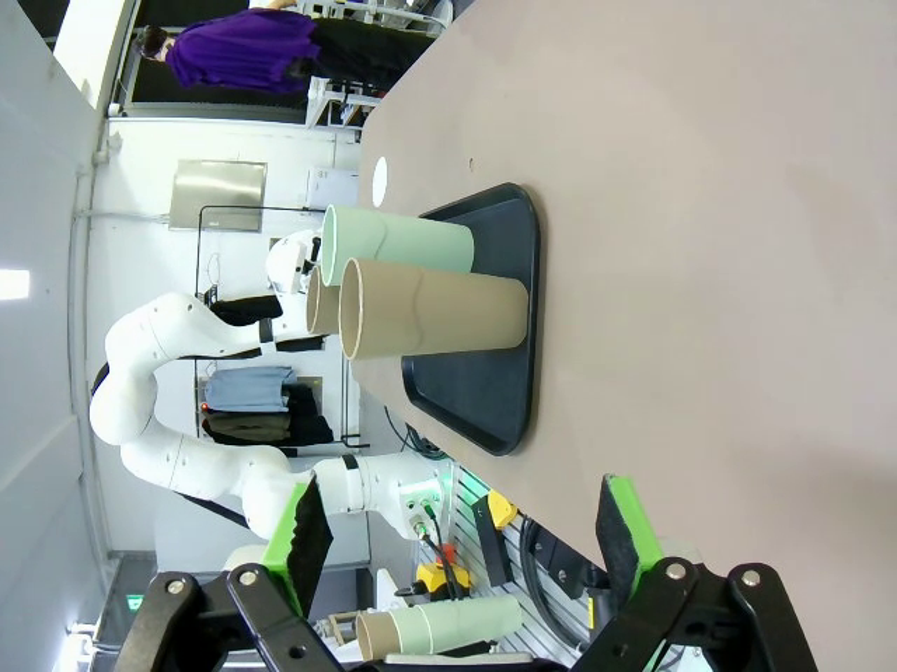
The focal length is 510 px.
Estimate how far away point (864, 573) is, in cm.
17.2
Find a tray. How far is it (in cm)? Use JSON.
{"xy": [478, 392], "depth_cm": 54.4}
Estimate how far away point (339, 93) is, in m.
2.832
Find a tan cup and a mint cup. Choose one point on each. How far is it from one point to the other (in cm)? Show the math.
Tan cup: at (400, 308), depth ≈ 39.1 cm
Mint cup: at (356, 234), depth ≈ 48.6 cm
Gap in the image plane ≈ 9.9 cm
Depth gap = 48.6 - 39.1 = 9.5 cm
Distance = √(gap in the image plane² + depth gap²) = √(9.9² + 9.5²) = 13.7 cm
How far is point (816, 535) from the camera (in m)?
0.202
